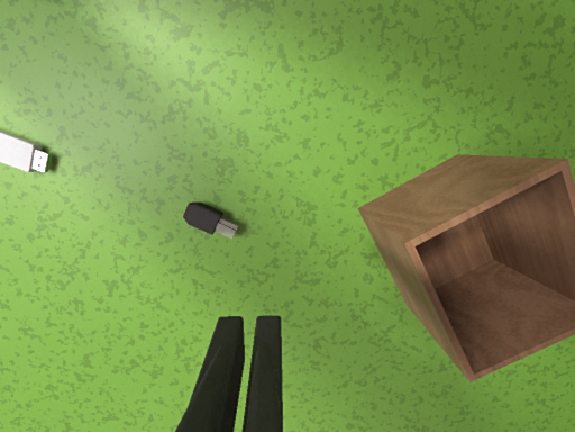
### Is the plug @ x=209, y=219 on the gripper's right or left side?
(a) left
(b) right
(a) left

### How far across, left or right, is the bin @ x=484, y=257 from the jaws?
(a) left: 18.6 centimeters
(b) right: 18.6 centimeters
(b) right: 18.6 centimeters

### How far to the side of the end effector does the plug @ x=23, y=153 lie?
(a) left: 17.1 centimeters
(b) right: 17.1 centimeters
(a) left: 17.1 centimeters

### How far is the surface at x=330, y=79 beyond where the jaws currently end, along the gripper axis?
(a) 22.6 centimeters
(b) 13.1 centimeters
(b) 13.1 centimeters

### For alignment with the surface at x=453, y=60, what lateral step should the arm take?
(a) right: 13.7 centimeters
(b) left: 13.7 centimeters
(a) right: 13.7 centimeters

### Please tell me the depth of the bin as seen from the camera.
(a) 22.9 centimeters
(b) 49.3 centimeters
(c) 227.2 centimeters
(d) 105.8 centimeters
(a) 22.9 centimeters

